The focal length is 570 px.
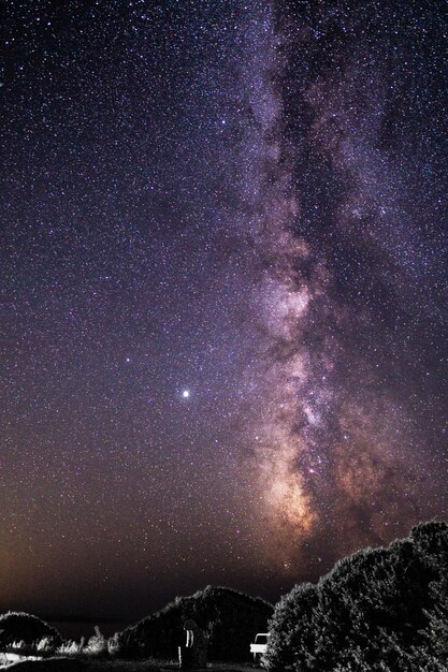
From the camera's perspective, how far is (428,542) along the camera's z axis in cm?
920

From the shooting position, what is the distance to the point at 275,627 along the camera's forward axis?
1081 centimetres

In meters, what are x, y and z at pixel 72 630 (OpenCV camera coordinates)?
(-13.92, 27.10, 52.41)

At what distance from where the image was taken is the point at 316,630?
9.70 m

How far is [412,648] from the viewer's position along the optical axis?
8055 mm

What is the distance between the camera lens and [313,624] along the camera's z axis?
9.96 m

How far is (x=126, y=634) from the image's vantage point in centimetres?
1667

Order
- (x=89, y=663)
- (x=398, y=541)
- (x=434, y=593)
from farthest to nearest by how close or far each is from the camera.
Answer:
(x=89, y=663)
(x=398, y=541)
(x=434, y=593)

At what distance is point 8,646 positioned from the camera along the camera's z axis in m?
16.5

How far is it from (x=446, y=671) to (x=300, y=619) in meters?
3.55

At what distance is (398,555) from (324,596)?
1564 mm

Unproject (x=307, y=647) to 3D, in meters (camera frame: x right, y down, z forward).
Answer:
(1.46, 5.45, 9.95)

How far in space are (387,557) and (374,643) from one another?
5.20 feet

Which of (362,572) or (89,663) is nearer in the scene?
(362,572)

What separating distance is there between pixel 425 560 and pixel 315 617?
2283 millimetres

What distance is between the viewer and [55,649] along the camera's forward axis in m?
16.0

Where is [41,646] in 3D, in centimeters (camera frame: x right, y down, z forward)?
(-517, 881, 1616)

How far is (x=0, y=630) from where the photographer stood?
17000mm

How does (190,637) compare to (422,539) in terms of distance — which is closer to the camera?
(422,539)

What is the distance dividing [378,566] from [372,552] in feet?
2.24

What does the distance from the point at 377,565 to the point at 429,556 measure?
1.03 m

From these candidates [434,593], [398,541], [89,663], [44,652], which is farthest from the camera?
[44,652]

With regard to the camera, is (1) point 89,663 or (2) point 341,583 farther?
(1) point 89,663
